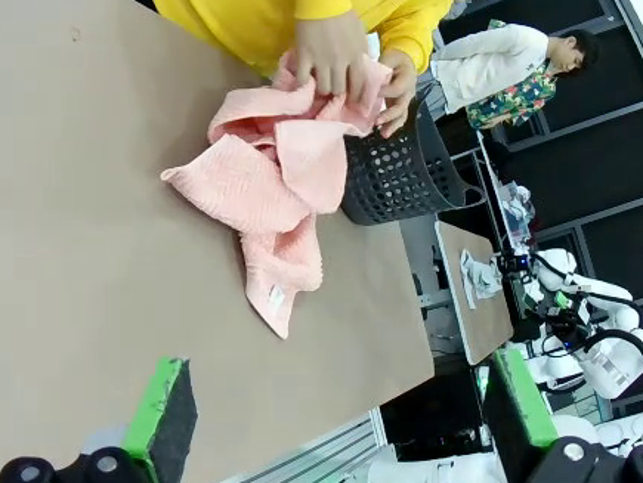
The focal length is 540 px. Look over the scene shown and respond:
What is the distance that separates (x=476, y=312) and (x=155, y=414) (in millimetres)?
2231

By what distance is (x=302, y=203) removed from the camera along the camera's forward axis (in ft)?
2.42

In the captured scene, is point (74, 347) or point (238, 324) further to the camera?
point (238, 324)

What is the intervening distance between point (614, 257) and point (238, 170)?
436.7 cm

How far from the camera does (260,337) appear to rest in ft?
2.24

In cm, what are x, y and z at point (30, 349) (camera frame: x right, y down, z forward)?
(-23.9, 9.0, 39.1)

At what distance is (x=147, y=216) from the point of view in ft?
1.84

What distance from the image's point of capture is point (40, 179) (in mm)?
443

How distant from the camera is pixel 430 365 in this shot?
121.9 cm

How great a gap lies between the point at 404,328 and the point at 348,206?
309 mm

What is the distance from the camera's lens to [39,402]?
383 millimetres

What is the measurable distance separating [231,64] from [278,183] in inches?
9.97

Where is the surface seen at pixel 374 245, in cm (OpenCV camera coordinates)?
(11.0, 1.0, 111.1)

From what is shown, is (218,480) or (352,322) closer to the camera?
(218,480)

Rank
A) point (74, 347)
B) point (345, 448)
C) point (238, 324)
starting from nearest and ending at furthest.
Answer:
point (74, 347) → point (238, 324) → point (345, 448)

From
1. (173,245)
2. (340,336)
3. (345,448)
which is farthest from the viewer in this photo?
(345,448)

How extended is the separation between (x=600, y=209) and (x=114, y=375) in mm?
4528

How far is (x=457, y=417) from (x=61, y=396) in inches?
72.63

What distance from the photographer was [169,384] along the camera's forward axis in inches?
5.52

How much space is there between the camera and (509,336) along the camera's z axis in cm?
278.2

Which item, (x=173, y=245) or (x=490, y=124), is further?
(x=490, y=124)

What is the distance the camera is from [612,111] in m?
4.06

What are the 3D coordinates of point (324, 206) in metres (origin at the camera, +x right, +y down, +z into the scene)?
(0.004, -0.052, 0.791)
